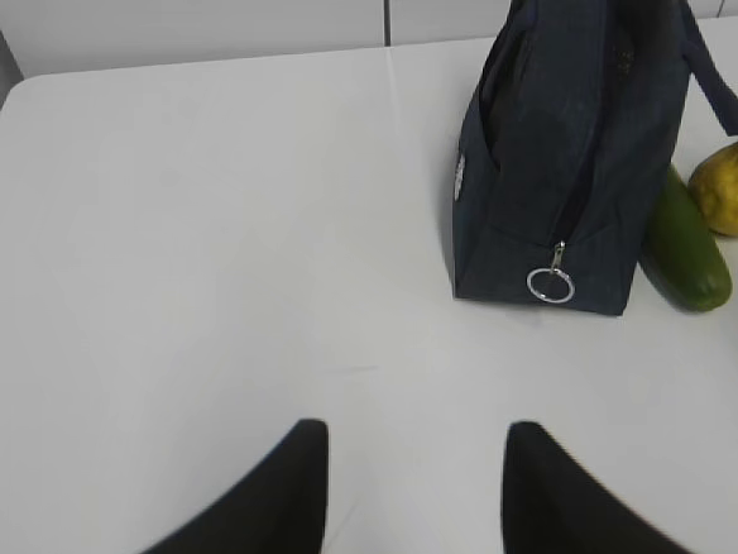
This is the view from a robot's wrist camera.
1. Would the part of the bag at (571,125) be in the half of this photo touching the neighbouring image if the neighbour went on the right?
Yes.
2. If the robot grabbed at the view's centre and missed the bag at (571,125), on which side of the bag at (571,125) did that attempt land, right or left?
Left.
